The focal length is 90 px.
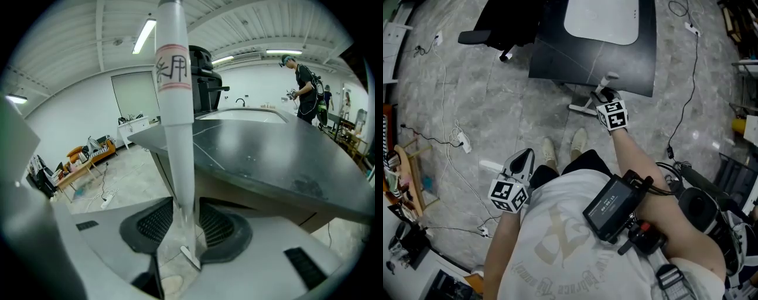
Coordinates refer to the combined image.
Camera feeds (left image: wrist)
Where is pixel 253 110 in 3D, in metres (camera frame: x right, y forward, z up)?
(0.421, 0.451, 0.274)

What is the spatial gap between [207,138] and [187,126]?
0.05 metres

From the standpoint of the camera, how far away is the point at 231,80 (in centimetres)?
322.4

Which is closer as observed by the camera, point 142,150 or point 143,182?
point 143,182

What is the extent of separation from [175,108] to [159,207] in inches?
3.32

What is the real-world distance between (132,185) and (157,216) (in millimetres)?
1370

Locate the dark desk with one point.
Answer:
(281, 153)

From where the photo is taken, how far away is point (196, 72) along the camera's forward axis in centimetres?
37.6

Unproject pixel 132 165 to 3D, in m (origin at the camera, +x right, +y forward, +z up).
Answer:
(-1.102, 1.612, -0.252)

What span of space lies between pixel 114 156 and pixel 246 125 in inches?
118.24

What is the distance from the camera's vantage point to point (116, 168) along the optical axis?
1.61 metres

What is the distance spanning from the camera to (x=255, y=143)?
0.08m

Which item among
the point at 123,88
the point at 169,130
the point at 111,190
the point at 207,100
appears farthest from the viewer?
the point at 123,88

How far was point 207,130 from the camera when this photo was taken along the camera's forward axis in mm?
135

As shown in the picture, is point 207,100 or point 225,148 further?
point 207,100

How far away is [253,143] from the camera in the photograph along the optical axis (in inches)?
3.11

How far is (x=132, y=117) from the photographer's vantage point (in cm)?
253.4

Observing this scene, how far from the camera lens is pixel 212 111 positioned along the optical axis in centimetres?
39.0
